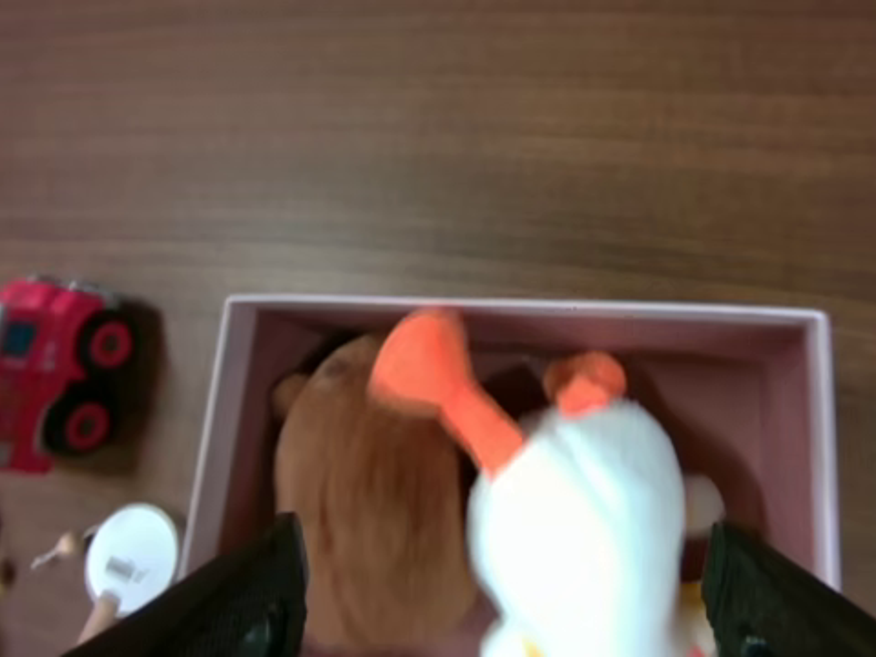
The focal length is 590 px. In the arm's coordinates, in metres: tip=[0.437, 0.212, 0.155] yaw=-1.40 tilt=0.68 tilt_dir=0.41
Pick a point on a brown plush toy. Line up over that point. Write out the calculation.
Brown plush toy: pixel (365, 458)
Where the gripper would land: (571, 505)
Error right in the picture ~ -0.063 m
Error up in the picture ~ 0.013 m
Picture right, in the arm's axes = (cos(yaw), sin(yaw)) = (cos(-1.40), sin(-1.40)) = (0.170, -0.985)
Picture up, in the arm's axes = (-sin(yaw), cos(yaw)) = (0.985, 0.170)
Move = error right * picture right + error up * picture up = -0.063 * (0.170, -0.985) + 0.013 * (0.985, 0.170) = (0.002, 0.064) m
New position = tip + move = (0.437, 0.212) + (0.002, 0.064) = (0.439, 0.276) m
Distance to move = sqrt(0.002**2 + 0.064**2) = 0.064 m
Already lined up (within 0.02 m)? 0.064 >= 0.02, so no
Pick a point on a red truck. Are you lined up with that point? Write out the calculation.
Red truck: pixel (37, 345)
Where the gripper would land: (571, 505)
Error right in the picture ~ -0.253 m
Error up in the picture ~ 0.063 m
Picture right, in the arm's axes = (cos(yaw), sin(yaw)) = (cos(-1.40), sin(-1.40)) = (0.170, -0.985)
Picture up, in the arm's axes = (-sin(yaw), cos(yaw)) = (0.985, 0.170)
Move = error right * picture right + error up * picture up = -0.253 * (0.170, -0.985) + 0.063 * (0.985, 0.170) = (0.019, 0.260) m
New position = tip + move = (0.437, 0.212) + (0.019, 0.260) = (0.456, 0.472) m
Distance to move = sqrt(0.019**2 + 0.260**2) = 0.261 m
Lined up (within 0.02 m)? 0.261 >= 0.02, so no
